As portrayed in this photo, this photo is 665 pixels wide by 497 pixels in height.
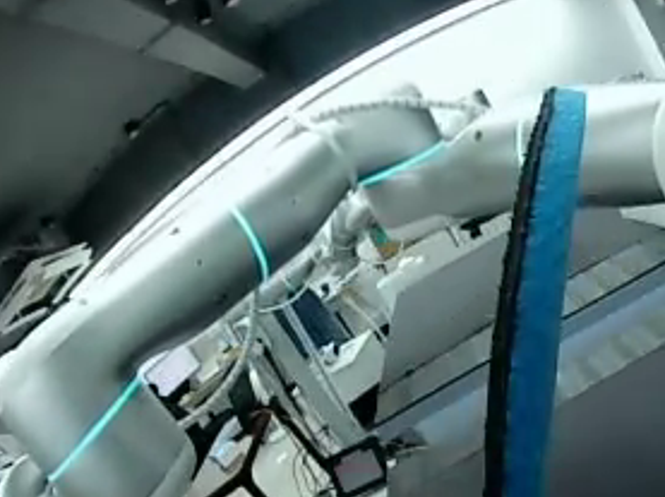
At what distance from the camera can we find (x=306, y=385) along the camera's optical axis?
2147mm

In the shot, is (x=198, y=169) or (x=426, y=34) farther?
(x=198, y=169)

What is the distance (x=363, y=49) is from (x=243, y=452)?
3875mm

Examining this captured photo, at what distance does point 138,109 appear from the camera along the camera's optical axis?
4.639 meters

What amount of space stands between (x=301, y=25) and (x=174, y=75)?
50.13 inches

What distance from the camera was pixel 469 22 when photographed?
442.3cm

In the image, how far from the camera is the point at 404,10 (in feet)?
14.712

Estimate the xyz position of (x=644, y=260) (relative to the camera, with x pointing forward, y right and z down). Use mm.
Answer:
(1144, 805, 5)

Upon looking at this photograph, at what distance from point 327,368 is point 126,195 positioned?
367.4cm

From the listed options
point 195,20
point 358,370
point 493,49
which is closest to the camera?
point 358,370

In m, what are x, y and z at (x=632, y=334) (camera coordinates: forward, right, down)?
(0.842, 0.576, 0.156)

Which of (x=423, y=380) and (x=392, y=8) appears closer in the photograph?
(x=423, y=380)

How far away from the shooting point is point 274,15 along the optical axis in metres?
4.515

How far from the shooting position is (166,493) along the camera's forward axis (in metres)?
0.337

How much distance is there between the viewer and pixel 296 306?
147.41 inches

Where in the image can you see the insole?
[531,399]

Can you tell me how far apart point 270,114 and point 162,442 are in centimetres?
473.8

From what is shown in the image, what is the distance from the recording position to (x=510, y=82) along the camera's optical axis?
4361 millimetres
